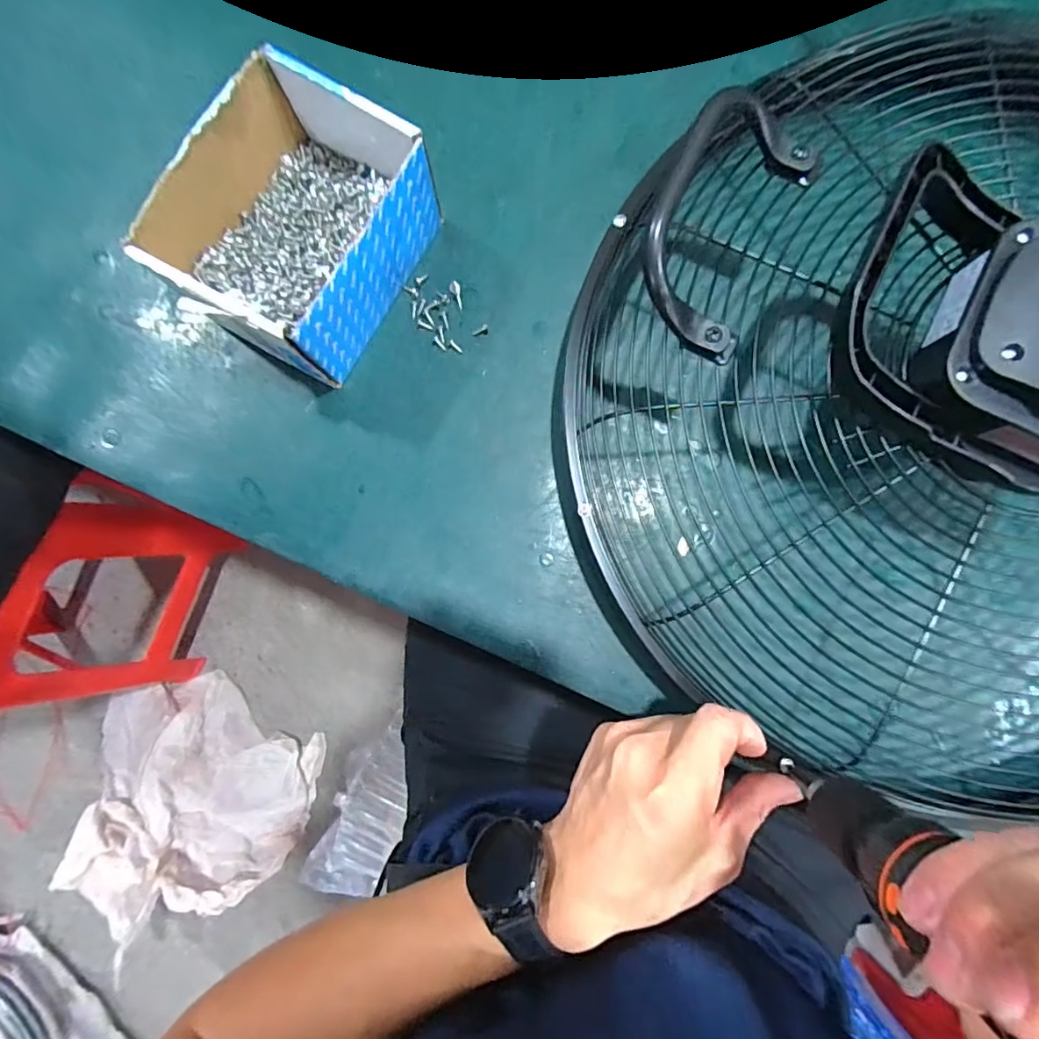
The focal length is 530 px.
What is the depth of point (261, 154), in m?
0.270
